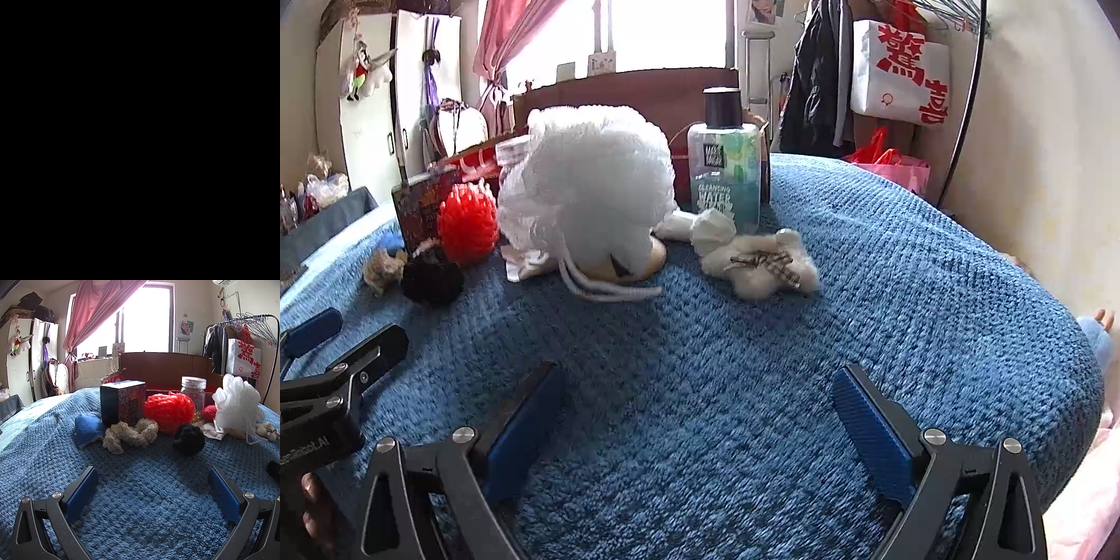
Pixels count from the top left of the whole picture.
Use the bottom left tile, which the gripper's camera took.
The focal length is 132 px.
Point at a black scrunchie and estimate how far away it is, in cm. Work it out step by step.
Position in the image: (188, 439)
Endpoints: (182, 454), (196, 426)
Size in the image = sqrt((196 - 182)**2 + (454 - 426)**2) = 31 px
Physical size ~ 3.3 cm
Distance from the camera = focal length * physical size / size in the image = 132 * 3.3 / 31 = 14.1 cm
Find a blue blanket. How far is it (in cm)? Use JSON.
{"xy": [152, 495], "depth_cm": 9.8}
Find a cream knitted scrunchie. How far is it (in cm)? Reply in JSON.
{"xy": [131, 435], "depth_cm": 14.4}
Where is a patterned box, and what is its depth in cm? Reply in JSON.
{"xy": [122, 403], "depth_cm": 17.7}
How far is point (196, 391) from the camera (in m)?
0.19
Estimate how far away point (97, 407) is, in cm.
27.3
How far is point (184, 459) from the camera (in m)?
0.14
